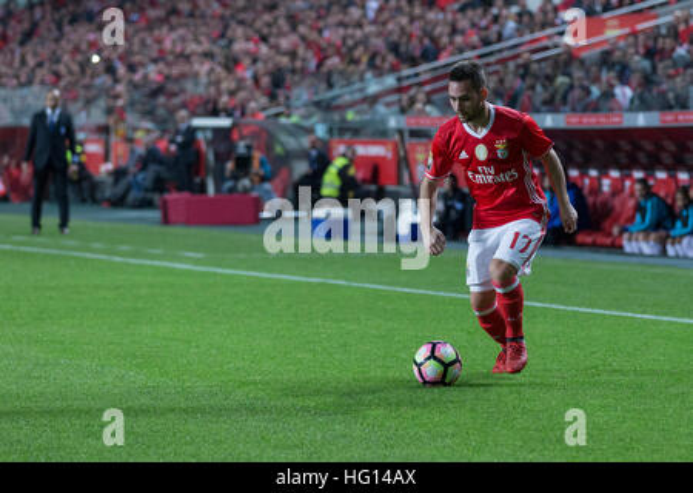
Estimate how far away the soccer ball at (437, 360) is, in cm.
815.6
